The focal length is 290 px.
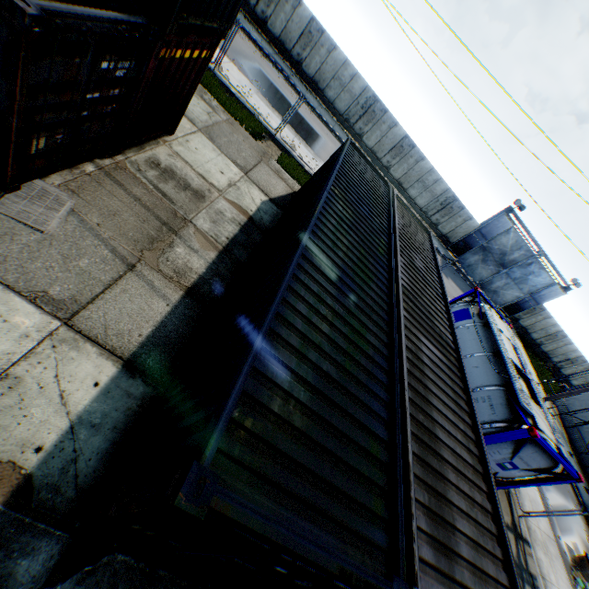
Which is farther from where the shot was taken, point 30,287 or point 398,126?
point 398,126

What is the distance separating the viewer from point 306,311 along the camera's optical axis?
4223 millimetres

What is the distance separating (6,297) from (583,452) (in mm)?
31932

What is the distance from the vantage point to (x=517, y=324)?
33.2 meters

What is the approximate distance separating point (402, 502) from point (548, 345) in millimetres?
41556

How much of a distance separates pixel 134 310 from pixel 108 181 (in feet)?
10.6

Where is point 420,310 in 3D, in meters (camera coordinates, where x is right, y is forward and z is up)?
(3.14, 7.36, -0.40)

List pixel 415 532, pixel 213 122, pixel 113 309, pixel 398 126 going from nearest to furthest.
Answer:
pixel 415 532
pixel 113 309
pixel 213 122
pixel 398 126

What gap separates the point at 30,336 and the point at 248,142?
10.6 m

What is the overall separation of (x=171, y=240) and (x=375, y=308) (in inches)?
194

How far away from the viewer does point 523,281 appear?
2975 centimetres

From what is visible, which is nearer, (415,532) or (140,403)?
(415,532)

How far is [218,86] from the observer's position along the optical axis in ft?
42.9

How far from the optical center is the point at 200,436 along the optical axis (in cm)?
260

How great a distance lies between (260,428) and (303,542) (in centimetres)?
95

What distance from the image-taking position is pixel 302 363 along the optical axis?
11.9 feet

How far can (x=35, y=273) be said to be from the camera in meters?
4.80

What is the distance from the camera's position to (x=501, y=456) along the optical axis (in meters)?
9.17

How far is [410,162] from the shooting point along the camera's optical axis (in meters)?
25.7

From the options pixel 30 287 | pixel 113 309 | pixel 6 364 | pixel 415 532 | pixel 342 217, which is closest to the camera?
pixel 415 532

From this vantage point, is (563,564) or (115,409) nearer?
(115,409)

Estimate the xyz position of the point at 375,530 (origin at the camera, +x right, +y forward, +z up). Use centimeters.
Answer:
(86, 313, -251)

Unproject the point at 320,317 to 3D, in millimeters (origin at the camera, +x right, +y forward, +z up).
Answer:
(392, 4402, -351)
